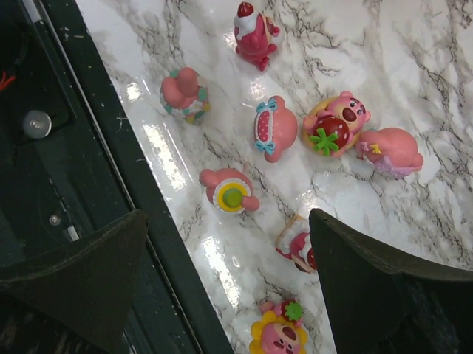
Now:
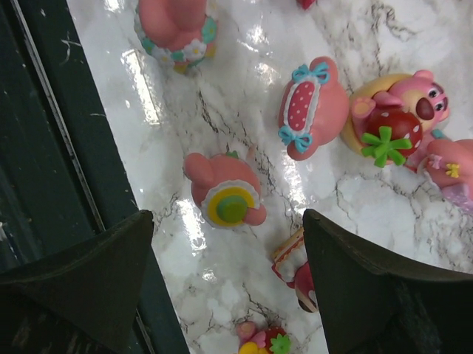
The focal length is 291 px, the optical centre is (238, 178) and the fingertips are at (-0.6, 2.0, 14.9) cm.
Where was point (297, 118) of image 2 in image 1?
[263, 133]
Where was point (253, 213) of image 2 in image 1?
[247, 200]
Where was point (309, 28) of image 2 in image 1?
[268, 81]
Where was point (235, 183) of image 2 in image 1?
[232, 180]
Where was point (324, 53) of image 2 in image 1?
[277, 93]
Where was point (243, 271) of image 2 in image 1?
[256, 259]
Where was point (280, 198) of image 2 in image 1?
[272, 197]
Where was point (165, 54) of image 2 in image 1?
[179, 111]
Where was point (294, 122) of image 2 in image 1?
[262, 136]
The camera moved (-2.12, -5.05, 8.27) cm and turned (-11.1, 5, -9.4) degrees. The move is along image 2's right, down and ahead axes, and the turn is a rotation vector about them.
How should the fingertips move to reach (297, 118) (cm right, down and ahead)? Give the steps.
Same point in image 1: (263, 133)
Lens distortion: small
With the camera's turn undone = (263, 133) rotated by (11.1, -5, 9.4) degrees = (250, 76)
Disparity in x = 250 - 297 = -47 px
Pixels from centre = 250 - 238 = 12 px
Depth = (focal length * move right - pixels from centre * move ahead) / disparity = (291 * (-2.12) - 12 * 8.27) / (-47) = (-616.92 - 99.24) / (-47) = -716.16 / (-47) = 15.2 cm
Right of the camera = (x - centre x) * depth / focal length = (297 - 238) * 15.2 / 291 = 3.1 cm
Down from the camera = (y - centre y) * depth / focal length = (118 - 178) * 15.2 / 291 = -3.1 cm
From the fingertips = (right, down, depth) - fingertips = (3.1, -3.1, 15.2) - (-0.6, 2.0, 14.9) = (3.7, -5.1, 0.3) cm
Is that point where the fingertips would close? no
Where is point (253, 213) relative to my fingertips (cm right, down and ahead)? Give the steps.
Same point in image 1: (247, 200)
Lens distortion: small
With the camera's turn undone = (247, 200) rotated by (11.1, -5, 9.4) degrees = (223, 143)
Disparity in y = 143 - 213 = -70 px
Pixels from centre = 143 - 178 = -35 px
Depth = (focal length * move down - pixels from centre * move ahead) / disparity = (291 * (-5.05) - (-35) * 8.27) / (-70) = (-1469.55 - (-289.45)) / (-70) = -1180.1 / (-70) = 16.9 cm
Right of the camera = (x - centre x) * depth / focal length = (253 - 238) * 16.9 / 291 = 0.9 cm
Down from the camera = (y - centre y) * depth / focal length = (213 - 178) * 16.9 / 291 = 2.0 cm
From the fingertips = (right, down, depth) - fingertips = (0.9, 2.0, 16.9) - (-0.6, 2.0, 14.9) = (1.5, 0.0, 2.0) cm
Is that point where the fingertips would close? maybe
